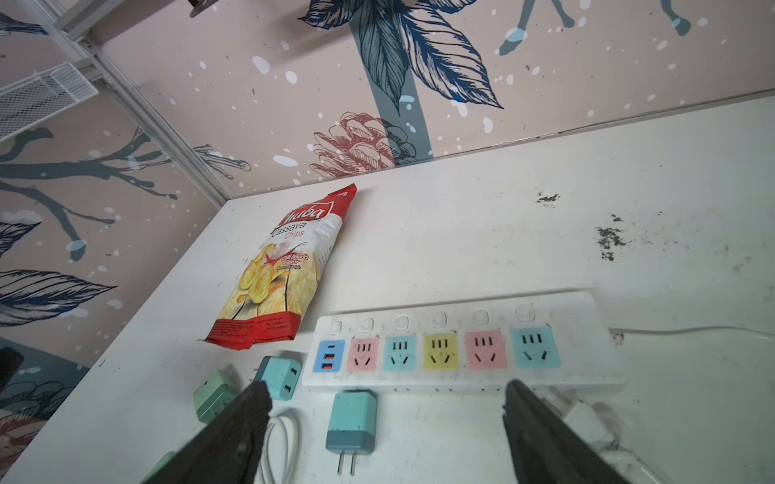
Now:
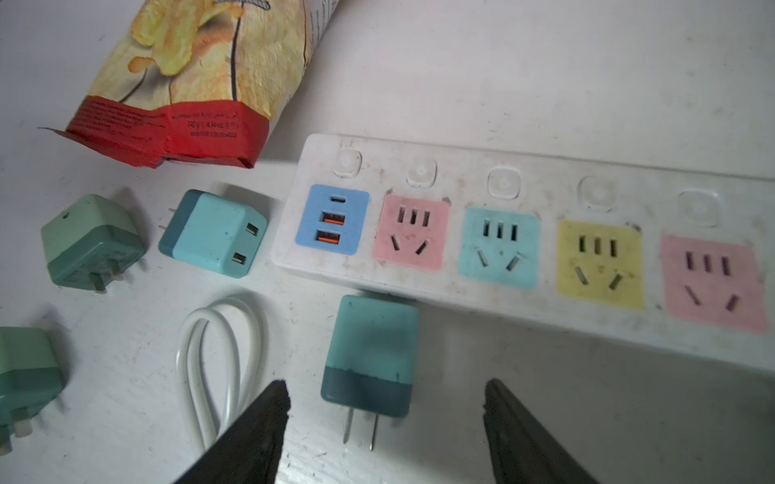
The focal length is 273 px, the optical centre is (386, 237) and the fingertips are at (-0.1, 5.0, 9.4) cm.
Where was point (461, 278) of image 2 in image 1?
[384, 371]
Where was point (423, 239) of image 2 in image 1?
[368, 357]
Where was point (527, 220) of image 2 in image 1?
[411, 338]
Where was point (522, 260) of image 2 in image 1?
[409, 357]
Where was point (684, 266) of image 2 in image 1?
[474, 345]
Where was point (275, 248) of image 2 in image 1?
[304, 376]
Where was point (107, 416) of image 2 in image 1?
out of view
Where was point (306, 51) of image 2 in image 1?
[317, 277]
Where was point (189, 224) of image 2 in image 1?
[264, 374]
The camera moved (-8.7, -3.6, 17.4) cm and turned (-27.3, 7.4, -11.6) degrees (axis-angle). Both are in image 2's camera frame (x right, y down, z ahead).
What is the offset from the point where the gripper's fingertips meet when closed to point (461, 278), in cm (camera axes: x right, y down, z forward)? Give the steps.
Same point in image 1: (384, 371)
Lens distortion: small
With the camera's turn undone = (384, 371) rotated by (27.3, -7.4, 11.6) degrees = (338, 227)
Shift in x = 338 - 461 = -123 px
Pixels from centre = 338 - 386 = -48 px
Depth = (focal length * move right - pixels from centre * move ahead) / shift = (273 * (-8.7) - (-48) * 17.4) / (-123) = (-2375.1 - (-835.2)) / (-123) = -1539.9 / (-123) = 12.5 cm
Right of the camera: about 3.5 cm
Down from the camera: about 1.7 cm
Offset = (right, down, depth) - fingertips = (3.5, 1.7, 12.5) - (-0.1, 5.0, 9.4) = (3.6, -3.3, 3.1) cm
Between the fingers? no
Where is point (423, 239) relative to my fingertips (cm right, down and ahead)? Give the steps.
Same point in image 1: (368, 357)
Lens distortion: small
With the camera's turn undone = (368, 357) rotated by (27.3, -7.4, 11.6) degrees = (325, 212)
Shift in x = 325 - 423 = -98 px
Pixels from centre = 325 - 386 = -61 px
Depth = (focal length * move right - pixels from centre * move ahead) / shift = (273 * (-8.7) - (-61) * 17.4) / (-98) = (-2375.1 - (-1061.4)) / (-98) = -1313.7 / (-98) = 13.4 cm
Right of the camera = (x - centre x) * depth / focal length = (423 - 386) * 13.4 / 273 = 1.8 cm
Down from the camera = (y - centre y) * depth / focal length = (239 - 237) * 13.4 / 273 = 0.1 cm
Offset = (right, down, depth) - fingertips = (1.8, 0.1, 13.4) - (-0.1, 5.0, 9.4) = (1.9, -4.9, 4.0) cm
Between the fingers? no
